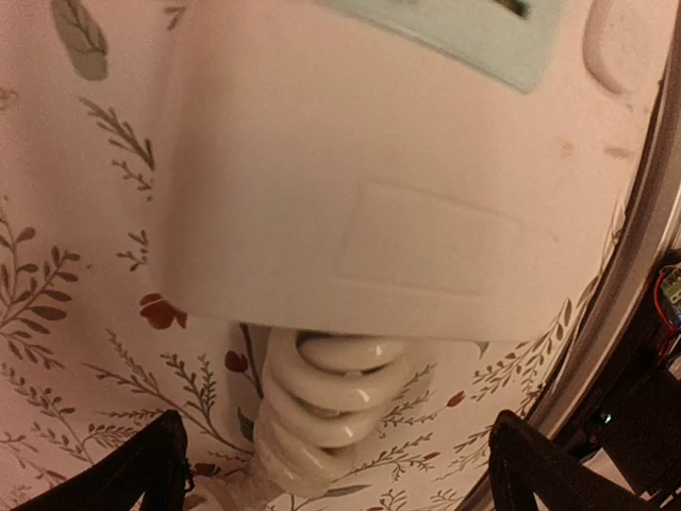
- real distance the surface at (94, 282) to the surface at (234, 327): 1.5 in
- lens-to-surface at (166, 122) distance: 2.4 in
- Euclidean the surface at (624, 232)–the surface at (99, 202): 6.5 in
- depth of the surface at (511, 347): 4.7 in
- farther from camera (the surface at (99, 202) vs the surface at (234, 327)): the surface at (234, 327)
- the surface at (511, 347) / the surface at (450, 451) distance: 2.7 in
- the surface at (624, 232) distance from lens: 4.3 in
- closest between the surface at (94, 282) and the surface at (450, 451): the surface at (94, 282)
